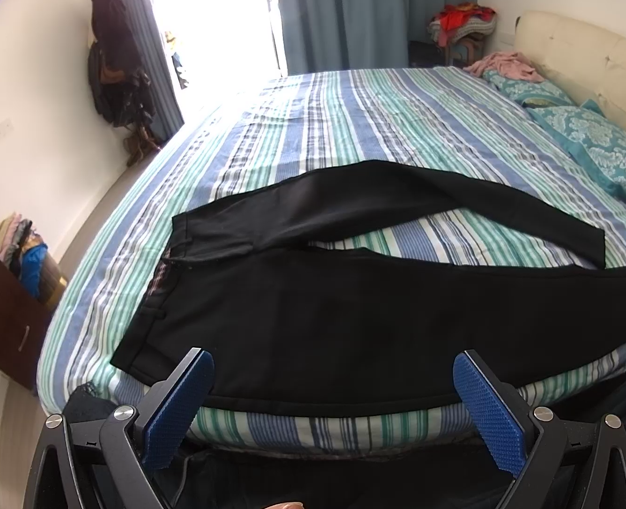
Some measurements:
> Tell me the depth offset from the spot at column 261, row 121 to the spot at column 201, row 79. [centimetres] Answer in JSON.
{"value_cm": 172.9}
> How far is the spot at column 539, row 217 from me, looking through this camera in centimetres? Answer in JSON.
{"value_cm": 41.8}
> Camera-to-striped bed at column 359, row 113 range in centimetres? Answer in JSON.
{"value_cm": 87.9}
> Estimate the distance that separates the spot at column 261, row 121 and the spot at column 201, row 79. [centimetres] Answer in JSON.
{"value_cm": 253.6}
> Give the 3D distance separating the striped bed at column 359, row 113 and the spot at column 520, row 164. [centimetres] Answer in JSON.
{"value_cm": 53.5}
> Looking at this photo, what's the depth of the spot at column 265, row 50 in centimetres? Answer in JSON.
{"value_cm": 232.9}
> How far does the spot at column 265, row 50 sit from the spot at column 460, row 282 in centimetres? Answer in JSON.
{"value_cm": 294.6}
